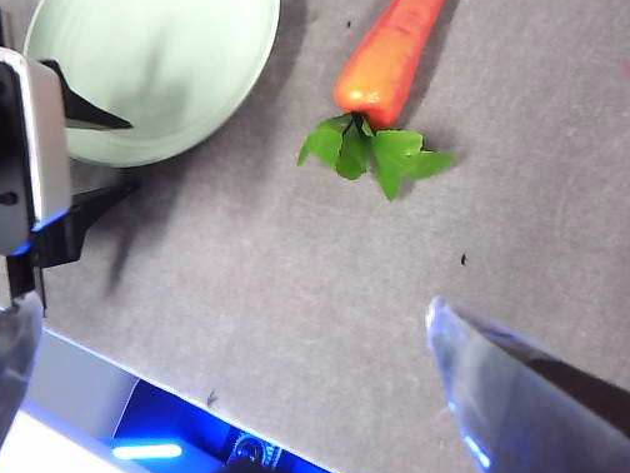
What's the remaining forward stroke to the carrot located at (398,31)? approx. 0.219 m
Estimate how much forward motion is left before the fingertips draw even with the green plate located at (168,20). approx. 0.322 m
By how much, and which way, is the green plate located at (168,20) off to the side of the gripper? left 0.052 m
The carrot located at (398,31): left or right of the hand? right
